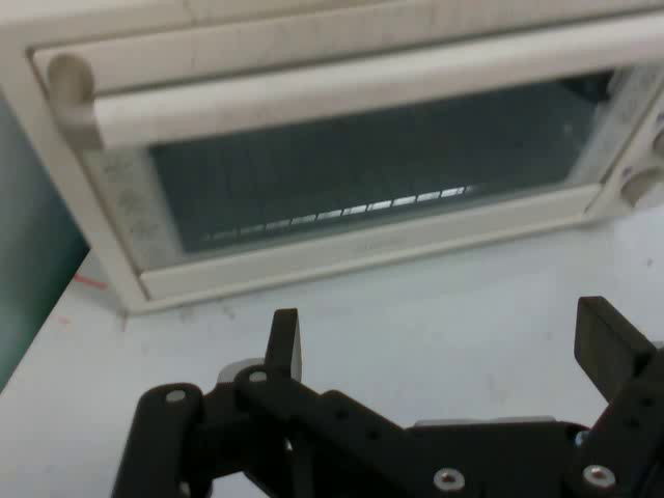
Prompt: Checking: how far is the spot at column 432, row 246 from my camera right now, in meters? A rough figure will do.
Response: 0.56 m

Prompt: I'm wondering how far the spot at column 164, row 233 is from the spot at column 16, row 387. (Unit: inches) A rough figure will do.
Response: 7 in

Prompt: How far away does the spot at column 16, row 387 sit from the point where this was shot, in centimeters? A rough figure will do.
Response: 50 cm

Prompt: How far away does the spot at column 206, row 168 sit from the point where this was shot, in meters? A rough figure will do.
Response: 0.41 m

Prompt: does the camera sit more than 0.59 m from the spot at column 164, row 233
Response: no

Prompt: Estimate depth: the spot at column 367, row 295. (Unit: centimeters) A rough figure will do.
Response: 55 cm

